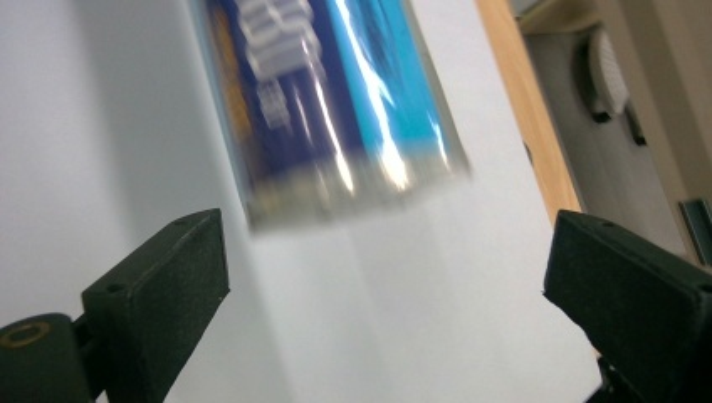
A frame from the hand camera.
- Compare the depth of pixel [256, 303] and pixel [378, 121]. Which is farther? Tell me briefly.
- My answer is pixel [256, 303].
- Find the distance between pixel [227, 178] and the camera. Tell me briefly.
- It's roughly 23.7 centimeters from the lens.
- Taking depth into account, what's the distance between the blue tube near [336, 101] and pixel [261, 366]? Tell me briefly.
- roughly 17.7 centimeters
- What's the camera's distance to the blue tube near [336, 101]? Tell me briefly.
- Maybe 12.0 centimeters.
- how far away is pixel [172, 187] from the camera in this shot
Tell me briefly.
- Roughly 22.0 centimeters.
